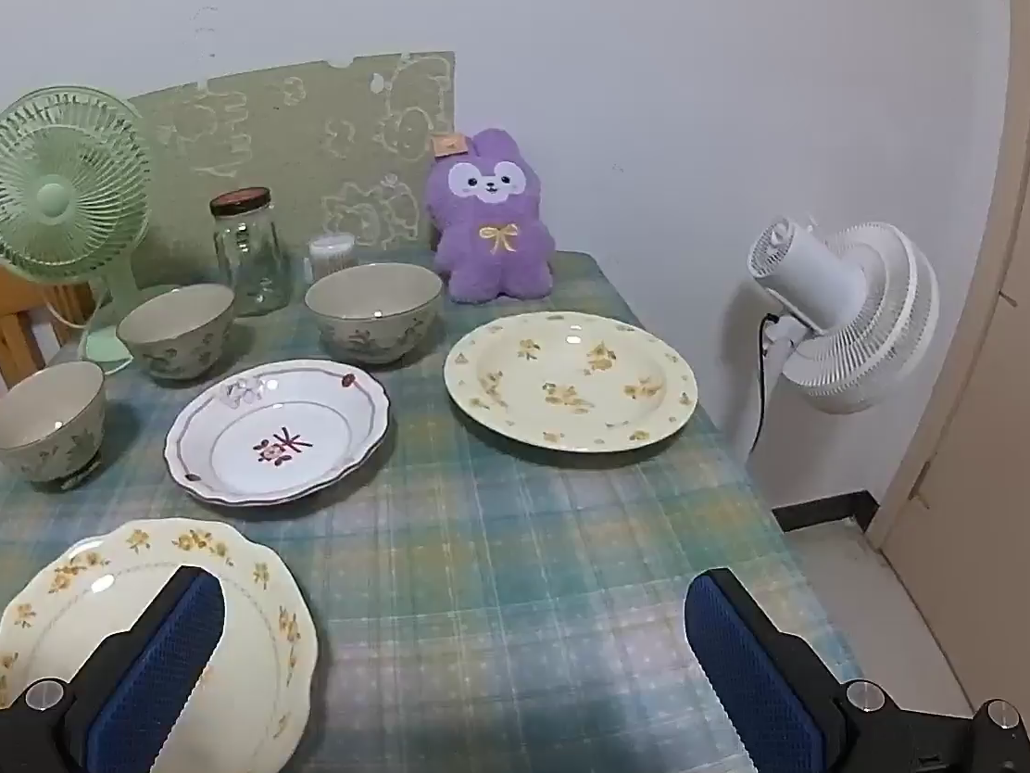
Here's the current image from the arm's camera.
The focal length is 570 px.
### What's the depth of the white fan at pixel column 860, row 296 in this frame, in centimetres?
I'd say 61.6 centimetres.

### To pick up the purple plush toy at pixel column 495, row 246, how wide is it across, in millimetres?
Roughly 122 millimetres.

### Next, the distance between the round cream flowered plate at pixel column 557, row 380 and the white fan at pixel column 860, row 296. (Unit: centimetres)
48.8 centimetres or so.

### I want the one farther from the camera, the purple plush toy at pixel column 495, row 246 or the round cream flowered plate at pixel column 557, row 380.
The purple plush toy is further.

